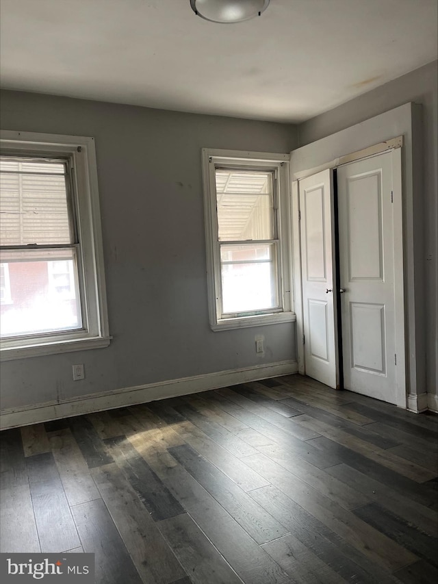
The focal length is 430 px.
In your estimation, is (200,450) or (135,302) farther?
(135,302)

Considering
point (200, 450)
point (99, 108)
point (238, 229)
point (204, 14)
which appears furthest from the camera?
point (238, 229)

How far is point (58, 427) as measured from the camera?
11.2 ft

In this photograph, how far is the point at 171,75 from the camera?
319 cm

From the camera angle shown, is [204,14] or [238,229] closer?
[204,14]

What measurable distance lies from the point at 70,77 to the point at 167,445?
8.99 feet

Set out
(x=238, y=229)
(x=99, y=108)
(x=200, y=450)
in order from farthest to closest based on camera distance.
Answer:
(x=238, y=229) > (x=99, y=108) > (x=200, y=450)

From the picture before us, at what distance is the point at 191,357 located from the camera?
13.6ft

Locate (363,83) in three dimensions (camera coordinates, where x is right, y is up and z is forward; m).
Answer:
(1.18, 1.70, 3.52)

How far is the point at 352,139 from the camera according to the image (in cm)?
372

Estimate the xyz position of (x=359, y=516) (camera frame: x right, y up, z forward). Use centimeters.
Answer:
(68, -108, 207)

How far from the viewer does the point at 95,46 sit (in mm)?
2721

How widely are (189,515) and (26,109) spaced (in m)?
3.17

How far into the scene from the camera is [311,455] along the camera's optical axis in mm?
2736

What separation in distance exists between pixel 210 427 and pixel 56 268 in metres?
1.83

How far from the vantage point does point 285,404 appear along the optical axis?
373cm

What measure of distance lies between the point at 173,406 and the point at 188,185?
203 centimetres

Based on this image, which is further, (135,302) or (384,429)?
(135,302)

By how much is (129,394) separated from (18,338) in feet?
3.44

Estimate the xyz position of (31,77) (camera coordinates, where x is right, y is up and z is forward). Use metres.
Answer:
(-1.37, 1.56, 3.14)

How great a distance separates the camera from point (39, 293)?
3.58m

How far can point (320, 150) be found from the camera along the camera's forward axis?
4105 millimetres

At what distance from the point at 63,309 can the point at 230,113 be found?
7.84ft
